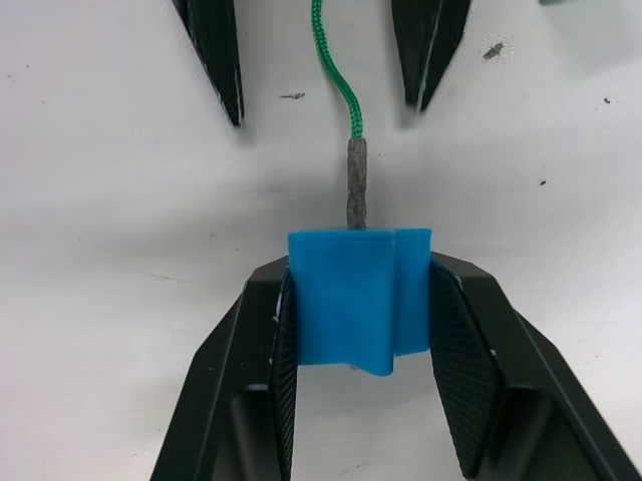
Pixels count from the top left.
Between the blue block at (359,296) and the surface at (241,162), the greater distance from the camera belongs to the surface at (241,162).
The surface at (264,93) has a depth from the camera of 10.5 centimetres.
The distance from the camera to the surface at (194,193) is 10.2 centimetres.
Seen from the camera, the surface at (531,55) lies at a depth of 11.9 centimetres.
